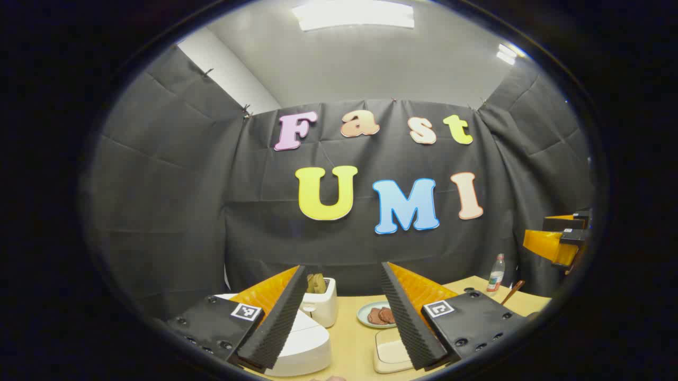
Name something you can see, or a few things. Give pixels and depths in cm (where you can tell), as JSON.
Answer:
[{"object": "wooden table", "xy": [353, 338]}, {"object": "bottle", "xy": [497, 272]}, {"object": "white toaster", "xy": [323, 304], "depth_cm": 46.0}, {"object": "white rice cooker", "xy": [304, 349]}]

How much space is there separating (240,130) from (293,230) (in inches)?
42.72

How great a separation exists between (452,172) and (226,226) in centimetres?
149.4

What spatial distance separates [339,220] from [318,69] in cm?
252.7

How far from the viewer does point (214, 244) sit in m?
0.851

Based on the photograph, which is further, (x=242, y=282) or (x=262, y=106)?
(x=262, y=106)

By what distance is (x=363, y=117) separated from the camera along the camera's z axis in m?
1.044

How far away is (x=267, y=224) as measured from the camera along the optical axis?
93.4cm

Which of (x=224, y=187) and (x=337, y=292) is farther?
(x=224, y=187)

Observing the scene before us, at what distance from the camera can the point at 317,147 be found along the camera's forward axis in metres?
1.048

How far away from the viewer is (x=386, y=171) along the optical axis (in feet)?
2.994

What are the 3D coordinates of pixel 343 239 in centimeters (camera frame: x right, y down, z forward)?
(1.8, 27.9, 86.2)

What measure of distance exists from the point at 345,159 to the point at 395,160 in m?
0.296

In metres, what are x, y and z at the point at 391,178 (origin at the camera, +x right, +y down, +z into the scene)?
(0.282, -0.097, 0.899)

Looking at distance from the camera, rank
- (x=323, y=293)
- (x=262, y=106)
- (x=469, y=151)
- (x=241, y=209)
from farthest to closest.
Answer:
(x=262, y=106) → (x=241, y=209) → (x=469, y=151) → (x=323, y=293)

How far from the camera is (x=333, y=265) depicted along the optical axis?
834mm

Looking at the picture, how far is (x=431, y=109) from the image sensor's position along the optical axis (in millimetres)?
944

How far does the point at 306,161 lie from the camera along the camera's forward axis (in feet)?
3.386
